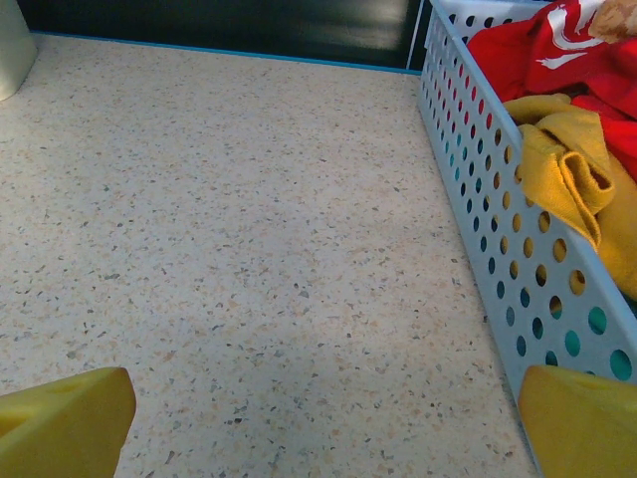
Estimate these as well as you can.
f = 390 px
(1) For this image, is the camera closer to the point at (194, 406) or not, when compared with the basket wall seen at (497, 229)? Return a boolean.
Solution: True
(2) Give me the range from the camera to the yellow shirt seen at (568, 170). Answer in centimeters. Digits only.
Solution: 13.2
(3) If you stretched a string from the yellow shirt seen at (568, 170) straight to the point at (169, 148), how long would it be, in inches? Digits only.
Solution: 9.8
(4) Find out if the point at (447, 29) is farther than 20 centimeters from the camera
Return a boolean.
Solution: True
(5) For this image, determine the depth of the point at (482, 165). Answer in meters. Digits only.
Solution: 0.206
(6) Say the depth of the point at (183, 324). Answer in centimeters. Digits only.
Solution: 18.8
